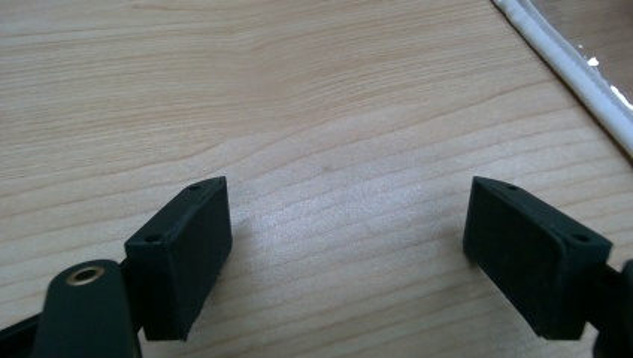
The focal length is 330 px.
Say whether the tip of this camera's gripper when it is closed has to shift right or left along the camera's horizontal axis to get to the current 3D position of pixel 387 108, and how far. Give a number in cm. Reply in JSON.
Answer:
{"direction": "right", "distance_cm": 1.9}

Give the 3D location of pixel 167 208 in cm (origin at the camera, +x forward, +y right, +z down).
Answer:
(7.2, -3.3, 0.6)

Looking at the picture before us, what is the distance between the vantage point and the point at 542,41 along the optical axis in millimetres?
145

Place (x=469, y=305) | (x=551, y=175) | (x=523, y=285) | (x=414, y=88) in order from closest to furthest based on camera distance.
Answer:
(x=523, y=285) < (x=469, y=305) < (x=551, y=175) < (x=414, y=88)

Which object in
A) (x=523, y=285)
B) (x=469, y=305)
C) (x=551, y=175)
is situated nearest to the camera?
(x=523, y=285)

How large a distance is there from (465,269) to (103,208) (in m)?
0.12

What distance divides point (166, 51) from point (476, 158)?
139 millimetres

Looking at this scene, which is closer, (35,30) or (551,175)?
(551,175)

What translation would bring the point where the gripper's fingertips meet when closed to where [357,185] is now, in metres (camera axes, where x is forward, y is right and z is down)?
(0.000, 0.005, -0.005)

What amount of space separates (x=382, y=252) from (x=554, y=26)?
14.4 centimetres

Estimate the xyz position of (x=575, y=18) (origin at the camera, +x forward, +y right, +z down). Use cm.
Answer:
(15.6, 12.6, -7.8)

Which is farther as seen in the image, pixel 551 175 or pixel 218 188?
pixel 551 175

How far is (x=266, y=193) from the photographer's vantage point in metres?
0.11

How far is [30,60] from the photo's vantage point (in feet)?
0.47

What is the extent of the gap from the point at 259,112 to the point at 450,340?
0.10 m

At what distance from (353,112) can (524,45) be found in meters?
0.09

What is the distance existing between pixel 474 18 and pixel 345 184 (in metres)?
0.11

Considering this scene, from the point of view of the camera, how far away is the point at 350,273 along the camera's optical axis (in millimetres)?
99

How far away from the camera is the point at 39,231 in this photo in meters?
0.10

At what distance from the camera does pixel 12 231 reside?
10.5 cm

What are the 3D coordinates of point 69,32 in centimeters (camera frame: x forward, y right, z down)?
(15.2, -11.7, -7.0)

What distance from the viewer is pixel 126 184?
4.45 inches

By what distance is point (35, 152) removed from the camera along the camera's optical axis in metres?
0.12

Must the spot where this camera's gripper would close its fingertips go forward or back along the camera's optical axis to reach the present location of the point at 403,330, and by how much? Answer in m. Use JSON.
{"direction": "back", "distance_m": 0.022}

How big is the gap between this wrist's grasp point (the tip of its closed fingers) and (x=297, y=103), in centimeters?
4.5

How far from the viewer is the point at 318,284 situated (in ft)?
0.32

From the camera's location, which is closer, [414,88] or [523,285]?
[523,285]
